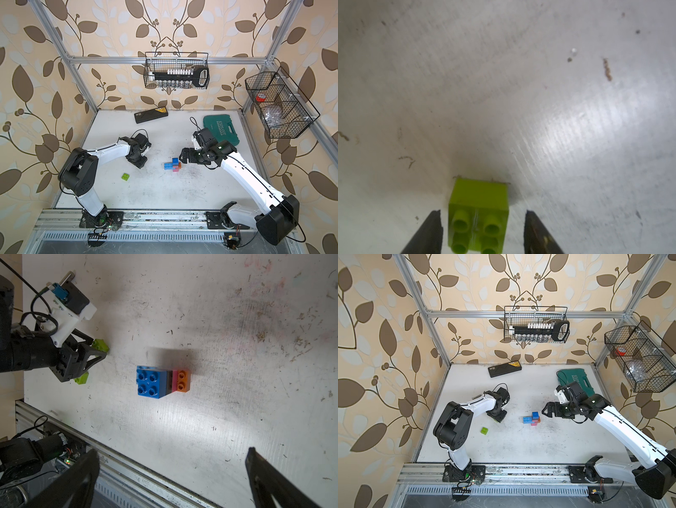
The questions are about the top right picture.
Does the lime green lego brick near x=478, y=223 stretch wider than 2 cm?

Yes

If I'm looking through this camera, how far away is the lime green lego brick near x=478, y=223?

Approx. 8.8 cm

